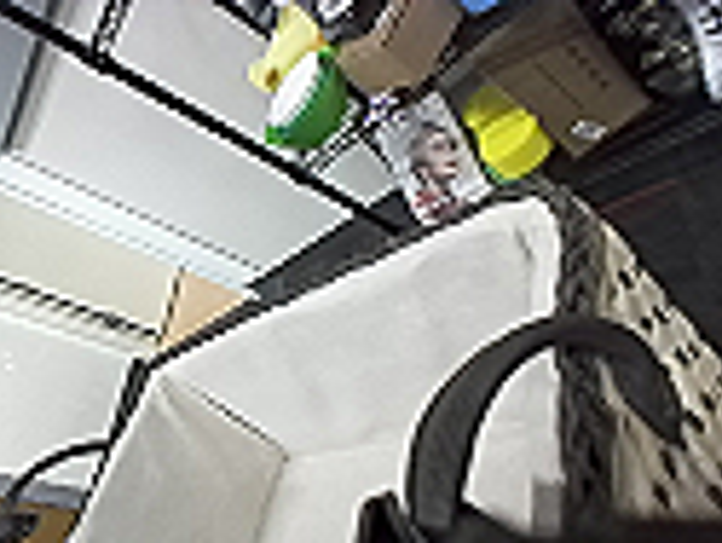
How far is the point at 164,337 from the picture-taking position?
3.09m

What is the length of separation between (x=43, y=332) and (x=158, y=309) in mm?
639

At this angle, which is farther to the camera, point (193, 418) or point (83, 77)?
point (83, 77)

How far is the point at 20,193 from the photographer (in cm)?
161.2

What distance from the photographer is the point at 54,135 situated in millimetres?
1429

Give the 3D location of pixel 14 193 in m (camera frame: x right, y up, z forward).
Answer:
(-1.161, 0.262, 1.611)

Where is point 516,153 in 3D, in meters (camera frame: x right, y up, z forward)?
(0.278, 0.213, 0.929)

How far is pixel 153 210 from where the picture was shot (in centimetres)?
171.0

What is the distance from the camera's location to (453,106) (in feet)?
3.56

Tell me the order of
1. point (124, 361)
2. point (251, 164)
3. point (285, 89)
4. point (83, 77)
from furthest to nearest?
1. point (124, 361)
2. point (251, 164)
3. point (83, 77)
4. point (285, 89)

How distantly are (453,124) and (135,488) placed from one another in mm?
909

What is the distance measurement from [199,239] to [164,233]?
12.5cm

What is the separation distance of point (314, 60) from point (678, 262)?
29.98 inches

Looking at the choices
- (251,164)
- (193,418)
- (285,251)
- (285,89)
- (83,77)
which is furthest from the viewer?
(285,251)

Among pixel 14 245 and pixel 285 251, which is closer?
pixel 285 251

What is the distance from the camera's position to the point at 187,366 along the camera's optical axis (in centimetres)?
41.0

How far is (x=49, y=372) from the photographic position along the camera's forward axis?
260.5 cm

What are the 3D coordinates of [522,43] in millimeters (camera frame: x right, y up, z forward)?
(244, 347, 787)

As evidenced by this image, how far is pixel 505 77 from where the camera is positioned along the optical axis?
2.704 feet

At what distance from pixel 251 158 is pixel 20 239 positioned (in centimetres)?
170.0

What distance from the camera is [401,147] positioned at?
1.14m

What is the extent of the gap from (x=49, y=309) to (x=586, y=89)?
2711 millimetres

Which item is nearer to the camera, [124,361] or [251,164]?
[251,164]
